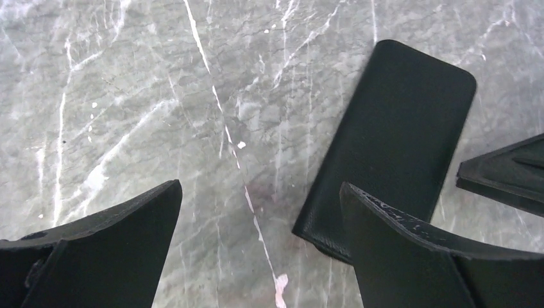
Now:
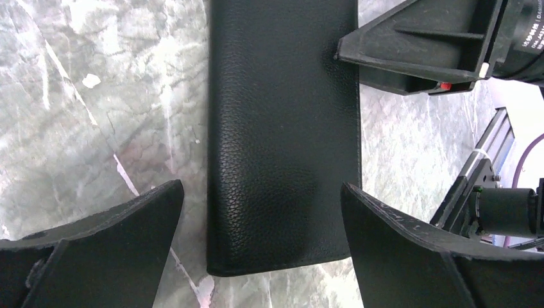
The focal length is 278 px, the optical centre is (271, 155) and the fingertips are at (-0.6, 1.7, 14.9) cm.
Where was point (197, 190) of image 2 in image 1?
[287, 216]
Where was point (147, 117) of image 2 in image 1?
[265, 167]
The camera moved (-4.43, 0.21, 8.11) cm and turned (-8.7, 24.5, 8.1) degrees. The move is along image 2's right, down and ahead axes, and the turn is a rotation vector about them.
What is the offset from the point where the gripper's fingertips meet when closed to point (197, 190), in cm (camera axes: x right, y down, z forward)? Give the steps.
Match in image 1: (287, 216)
Lens distortion: small
Corrected for the turn = (287, 216) rotated by (8.7, -24.5, -8.1) degrees = (170, 181)
Shift in x = 170 - 197 = -27 px
Pixels from centre = 170 - 271 = -101 px
Depth = (focal length * move right - pixels from centre * move ahead) / shift = (278 * (-4.43) - (-101) * 8.11) / (-27) = (-1231.54 - (-819.11)) / (-27) = -412.43 / (-27) = 15.3 cm
Right of the camera = (x - centre x) * depth / focal length = (197 - 271) * 15.3 / 278 = -4.1 cm
Down from the camera = (y - centre y) * depth / focal length = (190 - 155) * 15.3 / 278 = 1.9 cm
From the fingertips = (right, down, depth) - fingertips = (-4.1, 1.9, 15.3) - (-0.6, 1.7, 14.9) = (-3.5, 0.2, 0.4) cm
Between the fingers? maybe
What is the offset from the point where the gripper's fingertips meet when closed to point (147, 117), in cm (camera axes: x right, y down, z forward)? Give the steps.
Match in image 1: (265, 167)
Lens distortion: small
Corrected for the turn = (265, 167) rotated by (8.7, -24.5, -8.1) degrees = (136, 133)
Shift in y = 133 - 117 = 16 px
Pixels from centre = 133 - 155 = -22 px
Depth = (focal length * move down - pixels from centre * move ahead) / shift = (278 * 0.21 - (-22) * 8.11) / 16 = (58.38 - (-178.42)) / 16 = 236.8 / 16 = 14.8 cm
Right of the camera = (x - centre x) * depth / focal length = (147 - 271) * 14.8 / 278 = -6.6 cm
Down from the camera = (y - centre y) * depth / focal length = (117 - 155) * 14.8 / 278 = -2.0 cm
From the fingertips = (right, down, depth) - fingertips = (-6.6, -2.0, 14.8) - (-0.6, 1.7, 14.9) = (-6.0, -3.7, -0.1) cm
Between the fingers? no
